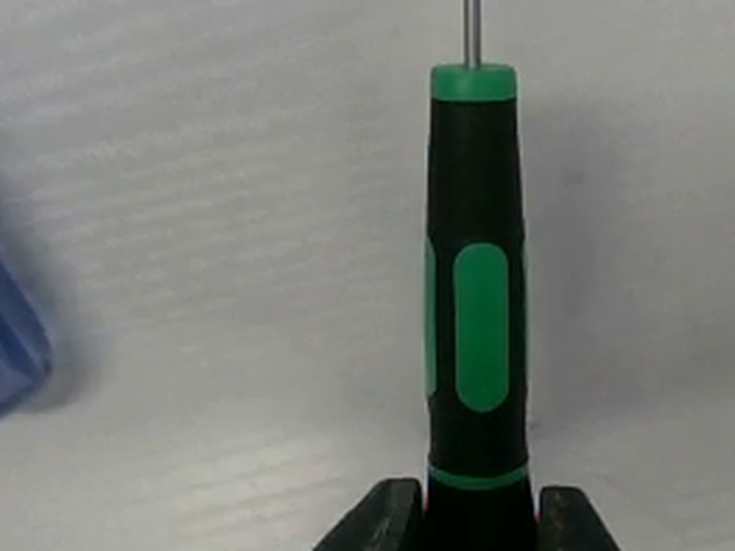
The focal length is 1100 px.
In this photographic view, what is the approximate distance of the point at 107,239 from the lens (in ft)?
0.549

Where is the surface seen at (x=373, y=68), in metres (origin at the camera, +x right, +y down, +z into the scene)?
(0.001, -0.029, 0.160)

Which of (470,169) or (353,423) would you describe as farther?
(353,423)

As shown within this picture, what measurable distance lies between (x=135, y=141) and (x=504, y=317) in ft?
0.211

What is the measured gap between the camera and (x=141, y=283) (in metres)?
0.169

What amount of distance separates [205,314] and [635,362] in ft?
0.220

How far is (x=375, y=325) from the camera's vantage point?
0.557 feet

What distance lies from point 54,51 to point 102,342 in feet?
0.139

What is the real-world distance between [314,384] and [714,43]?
79 mm

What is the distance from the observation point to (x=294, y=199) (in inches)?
6.50

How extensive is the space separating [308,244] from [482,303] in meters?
0.045

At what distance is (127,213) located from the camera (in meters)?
0.166

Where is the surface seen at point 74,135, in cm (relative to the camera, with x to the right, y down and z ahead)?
(-4.1, -1.9, 16.4)

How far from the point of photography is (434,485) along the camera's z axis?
0.452 feet

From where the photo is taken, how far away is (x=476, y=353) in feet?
0.426

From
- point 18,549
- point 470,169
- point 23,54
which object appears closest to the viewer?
point 470,169

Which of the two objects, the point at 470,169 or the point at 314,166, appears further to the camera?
the point at 314,166

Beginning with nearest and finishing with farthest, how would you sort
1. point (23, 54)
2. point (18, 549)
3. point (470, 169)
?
point (470, 169) < point (23, 54) < point (18, 549)

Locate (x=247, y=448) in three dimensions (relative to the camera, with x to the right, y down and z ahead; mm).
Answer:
(-19, 28, 176)

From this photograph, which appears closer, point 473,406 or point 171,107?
point 473,406

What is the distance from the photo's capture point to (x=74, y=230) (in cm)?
16.7

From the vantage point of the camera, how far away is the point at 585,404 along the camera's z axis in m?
0.173

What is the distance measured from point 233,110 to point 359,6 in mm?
23
